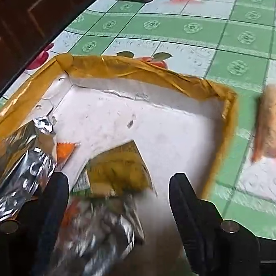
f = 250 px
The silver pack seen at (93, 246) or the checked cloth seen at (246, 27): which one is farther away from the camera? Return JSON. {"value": "checked cloth"}
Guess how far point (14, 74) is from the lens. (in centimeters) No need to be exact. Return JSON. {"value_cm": 32}
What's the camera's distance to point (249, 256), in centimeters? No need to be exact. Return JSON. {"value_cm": 7}
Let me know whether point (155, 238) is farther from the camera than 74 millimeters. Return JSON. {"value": true}
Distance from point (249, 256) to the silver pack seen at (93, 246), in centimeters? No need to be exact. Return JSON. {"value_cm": 10}
